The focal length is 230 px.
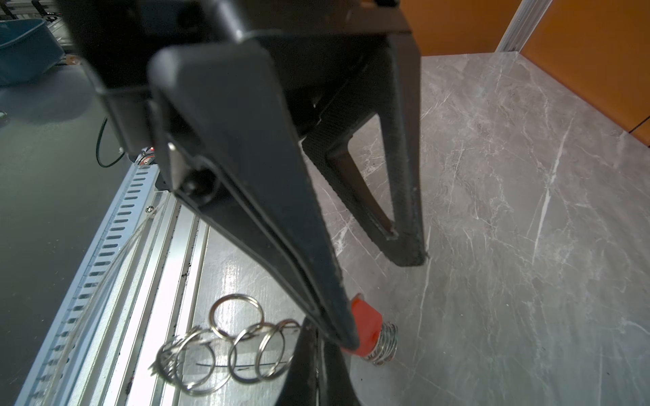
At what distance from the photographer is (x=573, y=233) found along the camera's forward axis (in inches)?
11.27

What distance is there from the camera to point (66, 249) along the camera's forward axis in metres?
0.27

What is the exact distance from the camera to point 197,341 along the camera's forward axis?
21.9 cm

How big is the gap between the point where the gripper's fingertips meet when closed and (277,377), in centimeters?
15.2

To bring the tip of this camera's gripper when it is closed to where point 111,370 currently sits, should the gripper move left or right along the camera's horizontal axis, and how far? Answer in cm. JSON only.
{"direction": "left", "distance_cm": 18.5}

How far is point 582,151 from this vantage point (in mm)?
372

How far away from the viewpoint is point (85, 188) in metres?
0.32

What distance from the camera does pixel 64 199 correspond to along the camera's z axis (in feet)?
1.03

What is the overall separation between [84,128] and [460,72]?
2.500ft

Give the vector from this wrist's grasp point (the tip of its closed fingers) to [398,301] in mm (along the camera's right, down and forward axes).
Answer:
(87, 54, 145)

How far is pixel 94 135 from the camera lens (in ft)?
1.27

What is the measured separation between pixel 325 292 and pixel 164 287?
10.34 inches

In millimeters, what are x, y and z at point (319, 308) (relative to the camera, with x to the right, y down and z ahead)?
(1, 31, 67)

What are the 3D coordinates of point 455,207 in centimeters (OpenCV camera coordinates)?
(18.7, 1.6, 30.7)

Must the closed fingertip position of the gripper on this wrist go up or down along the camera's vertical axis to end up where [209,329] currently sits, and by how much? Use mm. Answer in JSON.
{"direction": "down", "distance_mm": 73}

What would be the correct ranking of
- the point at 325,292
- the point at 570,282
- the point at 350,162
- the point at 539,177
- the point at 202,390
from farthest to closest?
the point at 539,177 > the point at 570,282 > the point at 202,390 > the point at 350,162 > the point at 325,292

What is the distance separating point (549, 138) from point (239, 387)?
56.4 cm

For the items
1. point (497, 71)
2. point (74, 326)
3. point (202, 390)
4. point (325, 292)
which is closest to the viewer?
point (325, 292)

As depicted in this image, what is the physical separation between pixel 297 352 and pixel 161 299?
23.9 cm

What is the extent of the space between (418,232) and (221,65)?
0.08 meters

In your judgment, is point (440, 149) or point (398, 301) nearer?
point (398, 301)

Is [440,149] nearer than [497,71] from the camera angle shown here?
Yes

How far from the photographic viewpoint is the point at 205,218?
0.263ft

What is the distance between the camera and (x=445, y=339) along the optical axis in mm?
220

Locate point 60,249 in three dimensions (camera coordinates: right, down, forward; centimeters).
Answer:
(-30.6, 6.1, 27.1)

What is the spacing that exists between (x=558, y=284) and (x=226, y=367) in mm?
354
